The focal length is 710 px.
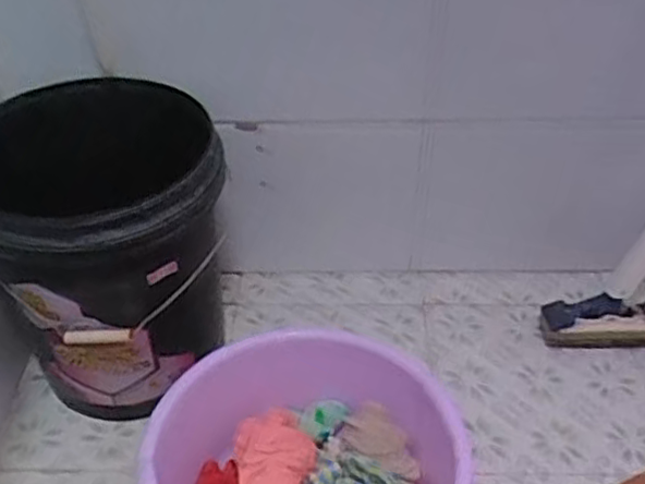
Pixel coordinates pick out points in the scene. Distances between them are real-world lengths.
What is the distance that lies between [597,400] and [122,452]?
671mm

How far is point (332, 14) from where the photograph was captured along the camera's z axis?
892 millimetres

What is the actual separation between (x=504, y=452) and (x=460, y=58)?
522 millimetres

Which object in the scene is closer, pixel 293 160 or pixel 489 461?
pixel 489 461

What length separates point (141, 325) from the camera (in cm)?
87.8

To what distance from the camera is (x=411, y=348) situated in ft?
3.649

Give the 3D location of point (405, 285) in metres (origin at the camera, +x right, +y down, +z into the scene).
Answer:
(0.143, 0.074, 1.223)

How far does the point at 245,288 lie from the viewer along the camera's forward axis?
1236 millimetres

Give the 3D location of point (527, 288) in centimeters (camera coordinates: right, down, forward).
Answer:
(34.7, 7.8, 120.8)

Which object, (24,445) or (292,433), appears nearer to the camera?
(292,433)

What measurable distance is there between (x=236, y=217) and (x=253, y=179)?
3.45 inches

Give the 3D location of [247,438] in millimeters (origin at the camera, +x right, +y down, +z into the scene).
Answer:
(-90, 238, 858)

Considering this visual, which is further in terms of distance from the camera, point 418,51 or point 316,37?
point 316,37

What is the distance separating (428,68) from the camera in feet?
2.911

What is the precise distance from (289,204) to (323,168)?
0.319 ft

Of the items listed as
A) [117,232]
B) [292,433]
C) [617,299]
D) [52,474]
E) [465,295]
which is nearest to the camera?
[117,232]

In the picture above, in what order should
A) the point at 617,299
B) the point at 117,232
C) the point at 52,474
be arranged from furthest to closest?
the point at 617,299 > the point at 52,474 > the point at 117,232

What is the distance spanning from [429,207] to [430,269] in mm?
124

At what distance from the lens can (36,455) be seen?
3.192 ft

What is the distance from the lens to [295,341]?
0.886 m

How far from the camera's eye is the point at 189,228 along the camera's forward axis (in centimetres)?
83.7

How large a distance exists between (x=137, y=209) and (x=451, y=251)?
2.149ft

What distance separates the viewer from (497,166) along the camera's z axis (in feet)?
3.706
